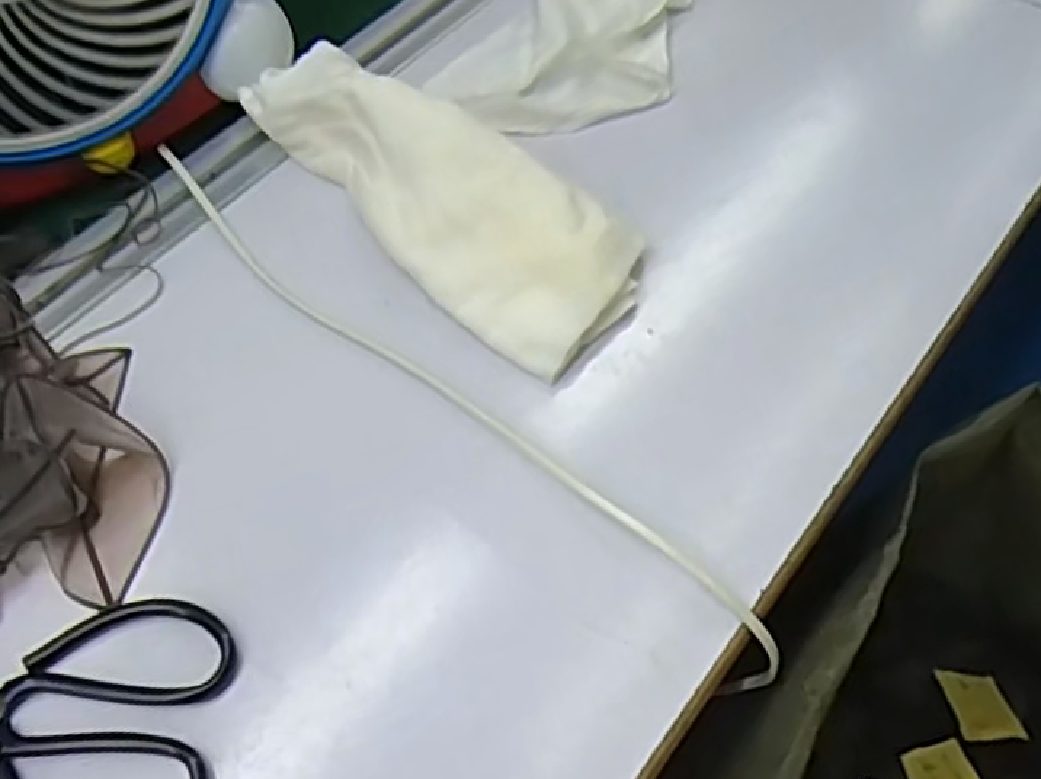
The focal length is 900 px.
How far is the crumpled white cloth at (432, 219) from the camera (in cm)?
40.4
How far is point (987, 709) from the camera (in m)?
0.676
